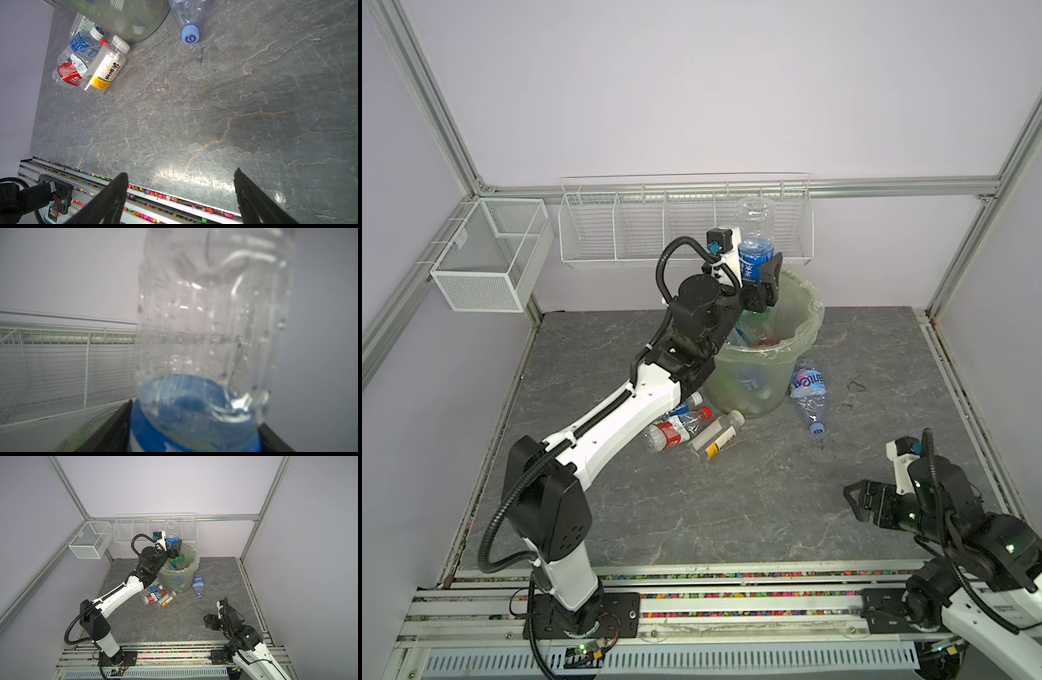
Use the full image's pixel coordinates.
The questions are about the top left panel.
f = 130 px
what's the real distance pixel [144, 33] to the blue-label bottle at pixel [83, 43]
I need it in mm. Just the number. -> 184
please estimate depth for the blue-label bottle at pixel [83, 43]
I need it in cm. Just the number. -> 34.5
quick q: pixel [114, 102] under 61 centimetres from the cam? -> yes
